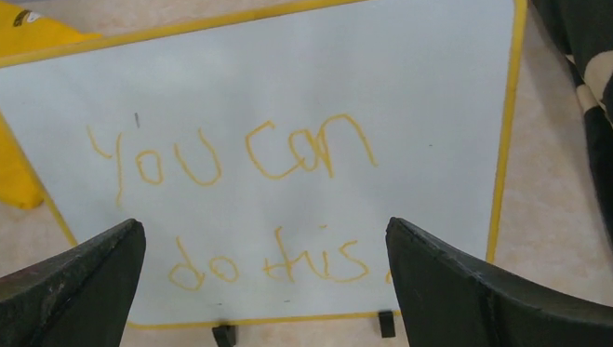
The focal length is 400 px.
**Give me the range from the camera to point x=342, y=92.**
0.258 m, roughly.

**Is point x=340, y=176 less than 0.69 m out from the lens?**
Yes.

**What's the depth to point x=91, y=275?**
Approximately 0.102 m.

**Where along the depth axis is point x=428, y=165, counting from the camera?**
0.285 m.

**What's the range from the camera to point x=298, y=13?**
Roughly 0.232 m from the viewpoint.

